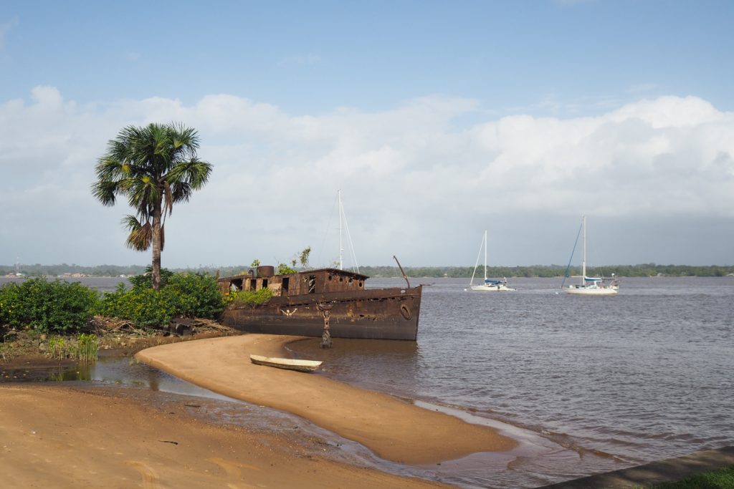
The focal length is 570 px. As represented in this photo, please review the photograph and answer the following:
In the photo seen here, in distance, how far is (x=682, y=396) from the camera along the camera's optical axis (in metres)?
19.5

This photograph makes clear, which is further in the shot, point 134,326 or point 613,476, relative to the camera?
point 134,326

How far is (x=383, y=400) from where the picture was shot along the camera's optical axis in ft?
56.7

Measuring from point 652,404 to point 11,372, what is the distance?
68.5 feet

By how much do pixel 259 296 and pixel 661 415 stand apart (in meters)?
23.3

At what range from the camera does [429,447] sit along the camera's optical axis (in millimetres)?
12898

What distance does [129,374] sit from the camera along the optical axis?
19750mm

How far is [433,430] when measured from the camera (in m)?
14.3

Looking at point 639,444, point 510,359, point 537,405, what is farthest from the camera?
point 510,359

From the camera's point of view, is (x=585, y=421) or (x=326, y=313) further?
(x=326, y=313)

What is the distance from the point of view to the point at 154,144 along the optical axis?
102 feet

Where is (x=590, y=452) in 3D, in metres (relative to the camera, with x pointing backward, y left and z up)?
(-13.44, -5.22, -4.86)

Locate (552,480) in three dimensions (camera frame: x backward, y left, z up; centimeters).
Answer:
(-1108, -357, -456)

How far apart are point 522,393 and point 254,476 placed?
41.8ft

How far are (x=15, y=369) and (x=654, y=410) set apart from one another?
20902 mm

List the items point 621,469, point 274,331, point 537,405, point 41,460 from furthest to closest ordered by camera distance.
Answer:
point 274,331 > point 537,405 > point 621,469 > point 41,460

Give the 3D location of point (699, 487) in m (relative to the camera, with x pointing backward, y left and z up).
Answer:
(-8.59, -4.96, -3.64)

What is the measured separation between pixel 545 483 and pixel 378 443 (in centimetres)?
372

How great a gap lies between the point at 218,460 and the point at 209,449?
0.82 meters

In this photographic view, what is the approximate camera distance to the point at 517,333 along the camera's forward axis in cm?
3881

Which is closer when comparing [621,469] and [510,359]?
[621,469]

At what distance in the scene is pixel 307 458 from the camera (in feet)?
35.9

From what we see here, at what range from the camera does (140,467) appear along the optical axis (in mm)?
9023
